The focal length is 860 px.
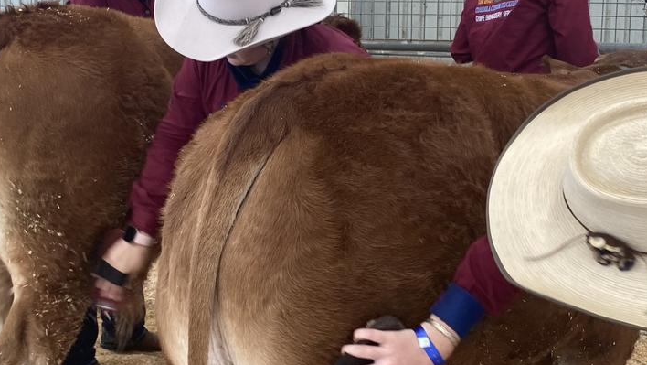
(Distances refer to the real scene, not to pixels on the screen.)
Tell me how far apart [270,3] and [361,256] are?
842 mm

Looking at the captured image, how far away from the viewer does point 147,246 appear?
275 cm

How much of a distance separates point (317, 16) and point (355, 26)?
1.72m

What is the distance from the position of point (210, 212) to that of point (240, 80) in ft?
2.49

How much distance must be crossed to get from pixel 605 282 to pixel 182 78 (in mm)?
1569

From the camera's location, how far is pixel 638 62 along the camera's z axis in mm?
3827

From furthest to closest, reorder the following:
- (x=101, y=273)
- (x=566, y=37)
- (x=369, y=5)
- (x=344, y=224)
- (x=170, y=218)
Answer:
(x=369, y=5) → (x=566, y=37) → (x=101, y=273) → (x=170, y=218) → (x=344, y=224)

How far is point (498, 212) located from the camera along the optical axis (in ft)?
5.43

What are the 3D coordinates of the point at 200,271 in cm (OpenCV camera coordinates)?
(-29, 21, 199)

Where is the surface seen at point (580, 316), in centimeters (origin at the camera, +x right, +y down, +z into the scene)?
(77, 40, 259)

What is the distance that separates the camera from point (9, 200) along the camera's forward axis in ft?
9.76

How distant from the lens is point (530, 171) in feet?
5.44

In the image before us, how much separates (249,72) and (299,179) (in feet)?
2.62

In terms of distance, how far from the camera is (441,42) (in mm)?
5922

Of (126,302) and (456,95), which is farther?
(126,302)

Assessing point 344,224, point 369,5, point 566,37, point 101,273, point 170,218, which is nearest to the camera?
point 344,224

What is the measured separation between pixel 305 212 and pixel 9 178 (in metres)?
1.47

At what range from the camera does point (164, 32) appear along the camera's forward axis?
8.14ft

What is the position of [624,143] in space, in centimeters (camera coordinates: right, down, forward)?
(50, -7, 145)

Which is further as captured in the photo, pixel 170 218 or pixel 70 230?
pixel 70 230

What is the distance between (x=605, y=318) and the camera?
5.03ft

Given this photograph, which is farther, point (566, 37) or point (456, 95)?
point (566, 37)

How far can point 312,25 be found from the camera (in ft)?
8.44
